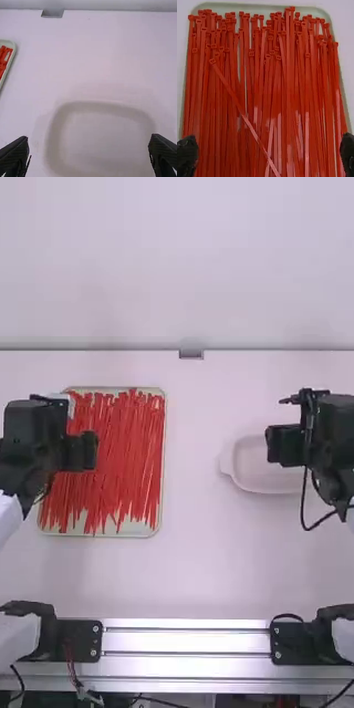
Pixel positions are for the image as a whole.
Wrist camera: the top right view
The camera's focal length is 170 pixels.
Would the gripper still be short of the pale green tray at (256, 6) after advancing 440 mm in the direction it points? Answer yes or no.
No.
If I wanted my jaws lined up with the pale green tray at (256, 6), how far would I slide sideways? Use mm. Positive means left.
24
